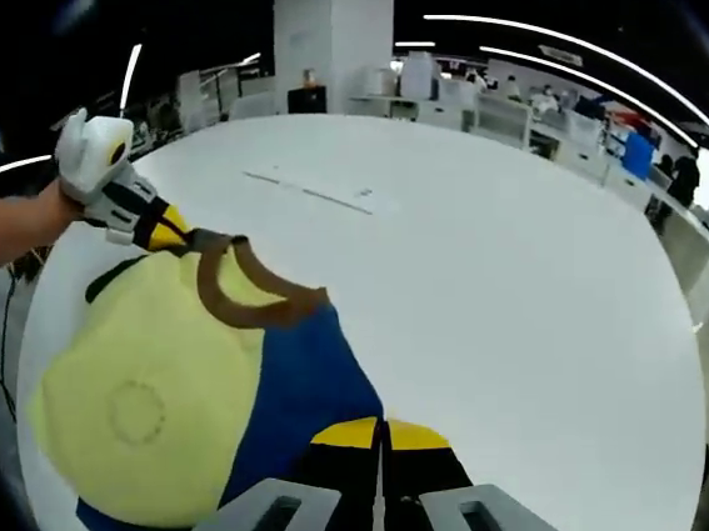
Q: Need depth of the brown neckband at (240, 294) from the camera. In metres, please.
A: 0.183 meters
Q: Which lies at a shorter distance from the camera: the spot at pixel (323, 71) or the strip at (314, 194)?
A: the strip at (314, 194)
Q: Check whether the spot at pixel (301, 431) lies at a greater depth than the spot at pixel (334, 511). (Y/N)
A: Y
